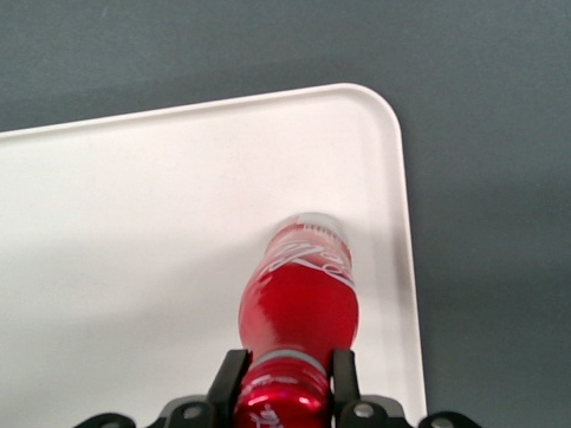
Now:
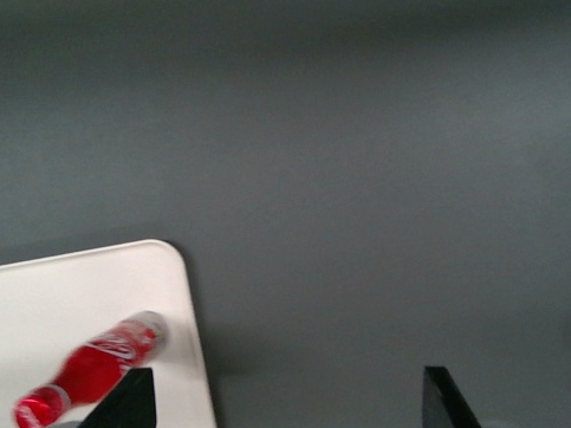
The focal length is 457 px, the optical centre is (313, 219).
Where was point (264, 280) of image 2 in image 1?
[528, 162]
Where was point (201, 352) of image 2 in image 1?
[410, 278]
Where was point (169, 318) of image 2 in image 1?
[362, 221]
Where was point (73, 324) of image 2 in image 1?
[196, 228]
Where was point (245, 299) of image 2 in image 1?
[492, 193]
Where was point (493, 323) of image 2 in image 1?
out of view
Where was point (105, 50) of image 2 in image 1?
out of view
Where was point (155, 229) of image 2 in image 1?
[347, 66]
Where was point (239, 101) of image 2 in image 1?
out of view
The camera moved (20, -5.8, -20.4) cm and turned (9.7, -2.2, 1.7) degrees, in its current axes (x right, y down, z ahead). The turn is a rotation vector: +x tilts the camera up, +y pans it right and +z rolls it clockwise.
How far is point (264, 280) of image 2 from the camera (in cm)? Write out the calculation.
Same point in image 1: (528, 162)
Lens distortion: small
With the camera's turn undone = (528, 162) rotated by (-9.7, 2.2, -1.7) degrees = (547, 233)
Shift in x = 547 − 264 = 283 px
Pixels from centre = 547 − 313 = 234 px
Depth = (focal length × move right − pixels from centre × move ahead) ÷ shift = (457 × 20 − 234 × (-20.4)) ÷ 283 = (9140 − (-4773.6)) ÷ 283 = 13913.6 ÷ 283 = 49.2 cm
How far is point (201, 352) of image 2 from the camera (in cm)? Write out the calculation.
Same point in image 1: (410, 278)
Lens distortion: small
With the camera's turn undone = (410, 278) rotated by (-9.7, 2.2, -1.7) degrees = (435, 357)
Shift in x = 435 − 201 = 234 px
Pixels from centre = 435 − 313 = 122 px
Depth = (focal length × move right − pixels from centre × move ahead) ÷ shift = (457 × 20 − 122 × (-20.4)) ÷ 234 = (9140 − (-2488.8)) ÷ 234 = 11628.8 ÷ 234 = 49.7 cm
